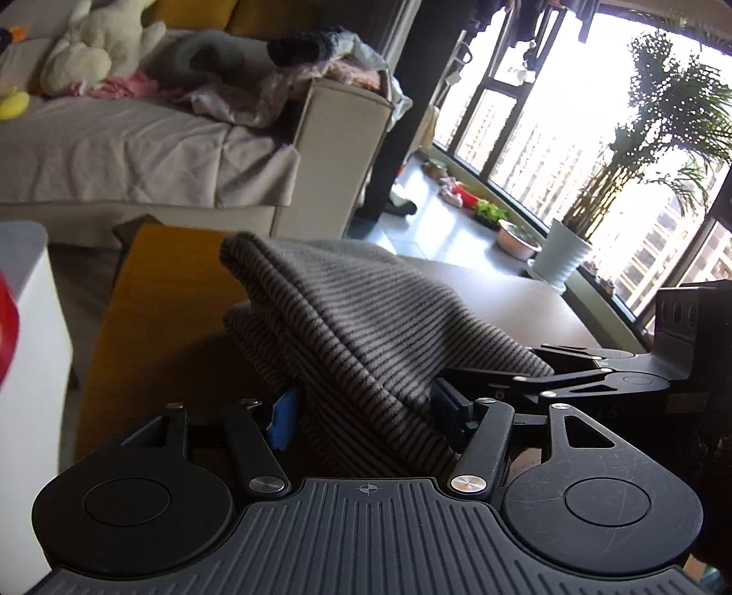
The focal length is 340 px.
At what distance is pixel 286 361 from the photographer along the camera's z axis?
0.153 meters

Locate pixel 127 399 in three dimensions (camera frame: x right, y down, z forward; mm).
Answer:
(-136, 55, 154)

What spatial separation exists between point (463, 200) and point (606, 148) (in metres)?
1.306

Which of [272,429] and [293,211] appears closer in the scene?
[272,429]

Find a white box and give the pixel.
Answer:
(28,366)

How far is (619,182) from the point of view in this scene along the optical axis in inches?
60.63

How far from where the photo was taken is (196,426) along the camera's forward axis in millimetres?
84

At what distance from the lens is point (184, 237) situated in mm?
281

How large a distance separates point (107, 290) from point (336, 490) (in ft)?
3.358

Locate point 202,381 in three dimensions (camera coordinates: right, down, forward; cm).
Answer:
(-9.9, 4.8, 18.7)

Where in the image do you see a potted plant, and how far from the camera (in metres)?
[562,261], 1.810 metres

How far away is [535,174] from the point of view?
8.054 ft

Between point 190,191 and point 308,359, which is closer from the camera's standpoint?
point 308,359

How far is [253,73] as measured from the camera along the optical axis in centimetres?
103.3

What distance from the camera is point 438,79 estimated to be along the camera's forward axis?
1256 mm

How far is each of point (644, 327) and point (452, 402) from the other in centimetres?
219.1

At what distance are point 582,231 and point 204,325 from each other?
2142 mm

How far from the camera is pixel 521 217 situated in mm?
2492

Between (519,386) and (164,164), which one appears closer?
(519,386)
